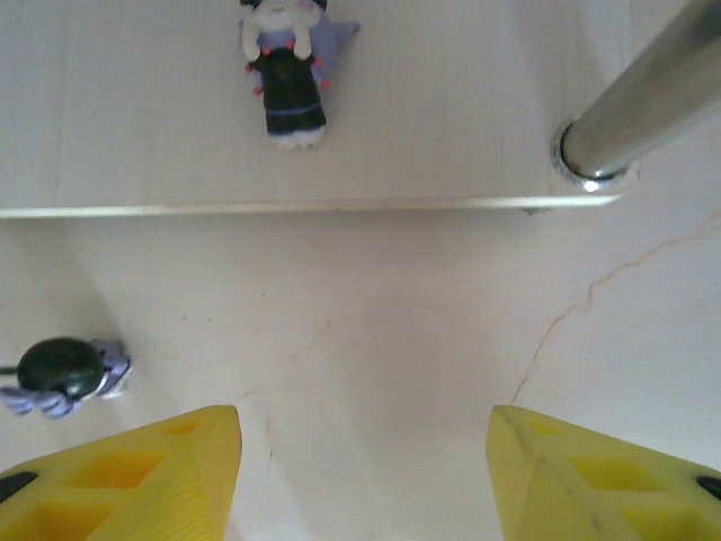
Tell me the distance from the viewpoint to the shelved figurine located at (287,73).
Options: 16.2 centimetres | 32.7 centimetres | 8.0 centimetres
16.2 centimetres
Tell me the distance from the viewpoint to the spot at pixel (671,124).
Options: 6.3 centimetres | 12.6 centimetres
12.6 centimetres
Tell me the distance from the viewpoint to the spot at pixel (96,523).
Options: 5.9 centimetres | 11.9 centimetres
5.9 centimetres
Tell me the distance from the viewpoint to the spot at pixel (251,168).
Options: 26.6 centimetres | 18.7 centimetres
18.7 centimetres
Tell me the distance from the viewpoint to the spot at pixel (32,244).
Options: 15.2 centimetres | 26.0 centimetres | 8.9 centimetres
26.0 centimetres
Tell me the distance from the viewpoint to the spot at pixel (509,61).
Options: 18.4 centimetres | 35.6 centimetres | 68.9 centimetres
18.4 centimetres
